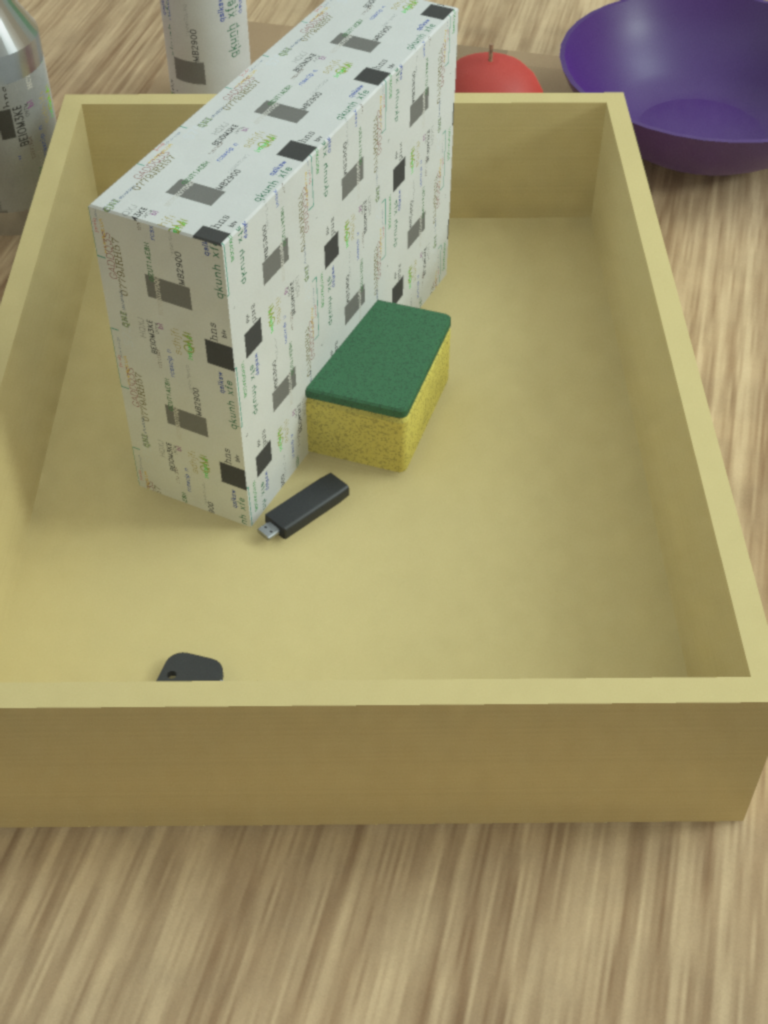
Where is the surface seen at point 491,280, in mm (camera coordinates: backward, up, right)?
(-718, 125, 58)

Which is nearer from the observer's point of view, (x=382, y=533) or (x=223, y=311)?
(x=223, y=311)

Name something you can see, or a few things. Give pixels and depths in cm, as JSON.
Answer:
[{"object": "plug", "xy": [304, 507], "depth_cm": 58.9}]

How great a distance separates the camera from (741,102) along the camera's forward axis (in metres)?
0.85

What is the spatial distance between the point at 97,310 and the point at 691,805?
1.315 ft

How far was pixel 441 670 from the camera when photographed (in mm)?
537

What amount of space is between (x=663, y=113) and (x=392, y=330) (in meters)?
0.32

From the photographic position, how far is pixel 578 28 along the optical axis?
2.698ft

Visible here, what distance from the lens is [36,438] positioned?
0.61 m

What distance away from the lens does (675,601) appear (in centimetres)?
55.6

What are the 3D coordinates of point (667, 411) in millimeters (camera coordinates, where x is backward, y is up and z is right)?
(-568, 43, 121)

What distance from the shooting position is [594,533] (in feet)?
1.93

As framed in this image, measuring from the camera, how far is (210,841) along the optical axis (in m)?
0.49

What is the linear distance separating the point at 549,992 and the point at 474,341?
1.124 ft

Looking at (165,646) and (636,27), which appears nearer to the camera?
(165,646)

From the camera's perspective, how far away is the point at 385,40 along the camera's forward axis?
1.938 feet

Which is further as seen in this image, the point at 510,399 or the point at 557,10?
the point at 557,10

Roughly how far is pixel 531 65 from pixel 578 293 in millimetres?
255
